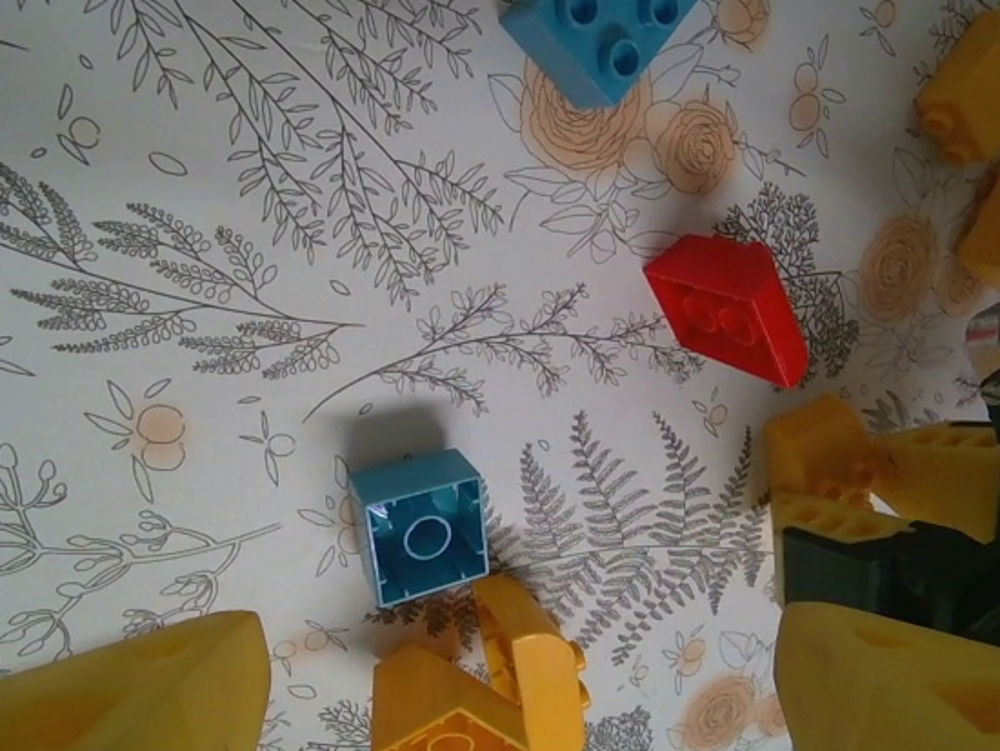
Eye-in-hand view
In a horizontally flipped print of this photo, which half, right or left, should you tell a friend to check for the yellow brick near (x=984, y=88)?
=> Left.
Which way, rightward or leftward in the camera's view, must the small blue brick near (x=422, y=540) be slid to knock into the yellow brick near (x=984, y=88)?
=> Rightward.
